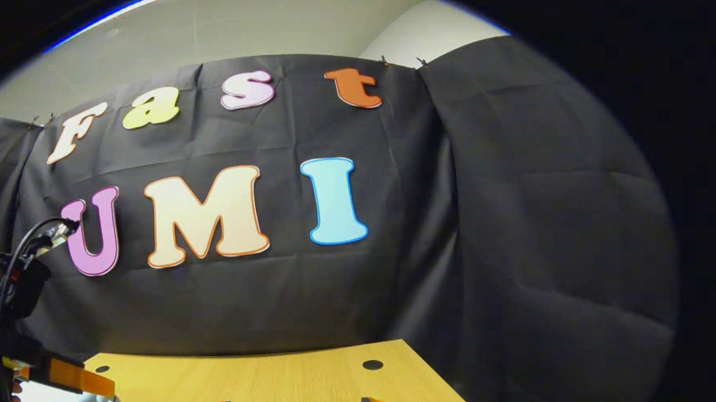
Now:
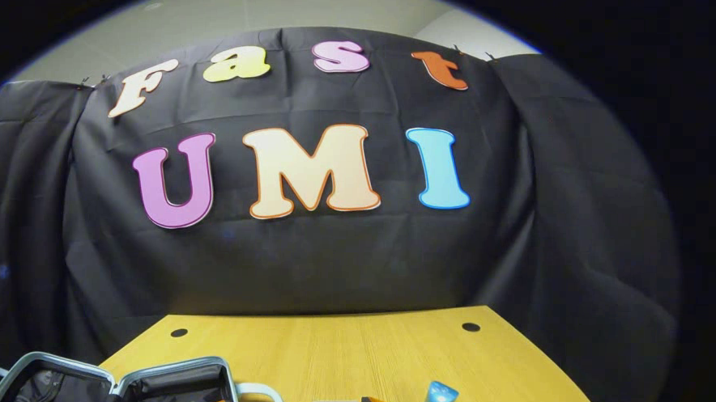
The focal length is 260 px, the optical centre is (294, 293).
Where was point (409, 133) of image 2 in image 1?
[304, 166]
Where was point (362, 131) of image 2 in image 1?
[254, 171]
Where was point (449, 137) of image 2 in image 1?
[348, 165]
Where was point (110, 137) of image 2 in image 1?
[47, 184]
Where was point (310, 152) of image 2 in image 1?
[202, 199]
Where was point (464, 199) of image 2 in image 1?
[361, 230]
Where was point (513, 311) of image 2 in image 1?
[436, 343]
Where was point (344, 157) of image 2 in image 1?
[234, 201]
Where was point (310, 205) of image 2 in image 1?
[200, 253]
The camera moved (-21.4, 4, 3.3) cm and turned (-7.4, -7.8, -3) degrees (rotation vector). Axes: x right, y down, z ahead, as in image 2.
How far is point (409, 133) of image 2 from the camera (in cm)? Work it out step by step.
Match in image 1: (304, 166)
Lens distortion: too large to triangulate
Depth ≈ 61.4 cm
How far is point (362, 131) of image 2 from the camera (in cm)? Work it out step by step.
Match in image 1: (254, 171)
Lens distortion: too large to triangulate
Depth ≈ 62.8 cm
